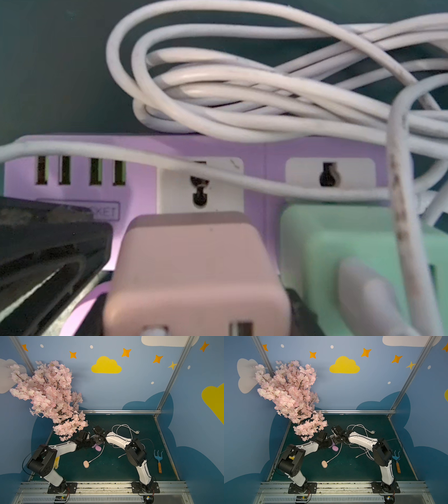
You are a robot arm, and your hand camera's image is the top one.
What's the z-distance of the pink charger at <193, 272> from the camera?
The depth is 9.1 centimeters.
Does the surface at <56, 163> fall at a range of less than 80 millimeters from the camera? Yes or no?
No
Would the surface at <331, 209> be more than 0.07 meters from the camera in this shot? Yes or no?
Yes
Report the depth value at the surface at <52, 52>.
16.6 centimeters or so.
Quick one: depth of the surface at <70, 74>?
Roughly 16.7 centimeters from the viewpoint.
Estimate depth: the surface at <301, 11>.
About 15.5 centimeters from the camera.
